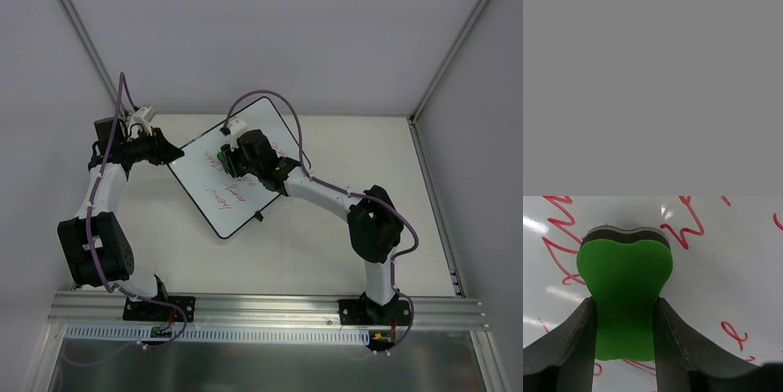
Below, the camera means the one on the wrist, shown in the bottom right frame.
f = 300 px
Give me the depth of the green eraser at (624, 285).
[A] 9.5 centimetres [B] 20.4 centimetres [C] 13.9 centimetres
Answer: C
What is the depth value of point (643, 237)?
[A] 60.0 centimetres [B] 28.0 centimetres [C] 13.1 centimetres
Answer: C
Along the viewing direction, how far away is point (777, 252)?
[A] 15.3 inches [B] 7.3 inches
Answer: B
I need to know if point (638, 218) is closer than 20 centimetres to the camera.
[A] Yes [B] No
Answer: A
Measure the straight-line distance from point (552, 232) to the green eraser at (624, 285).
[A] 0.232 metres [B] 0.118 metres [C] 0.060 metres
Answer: C
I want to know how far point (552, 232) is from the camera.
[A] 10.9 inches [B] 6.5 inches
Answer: B
